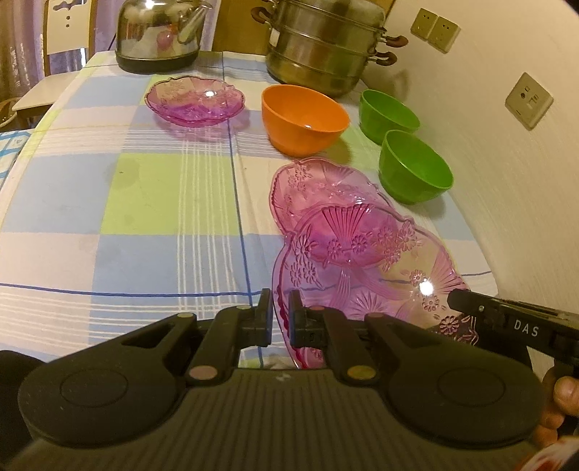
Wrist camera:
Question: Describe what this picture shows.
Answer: A black gripper is at a pink glass dish over a table with a checked cloth, where bowls, another pink dish, a kettle and a steel pot are set out.

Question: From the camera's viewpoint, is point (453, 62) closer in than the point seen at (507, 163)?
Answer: no

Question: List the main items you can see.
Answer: Pink glass dishes, orange bowl, green bowls, kettle, steel pot, checked tablecloth

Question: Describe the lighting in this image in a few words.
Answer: Bright and clear, with some glare

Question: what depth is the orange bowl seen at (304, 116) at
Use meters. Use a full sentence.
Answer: The orange bowl seen at (304, 116) is at a depth of 0.465 metres.

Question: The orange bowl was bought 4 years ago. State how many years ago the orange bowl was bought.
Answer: The orange bowl was bought 4 years ago.

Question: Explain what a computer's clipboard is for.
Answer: A clipboard temporarily holds copied or cut data so it can be pasted somewhere else.

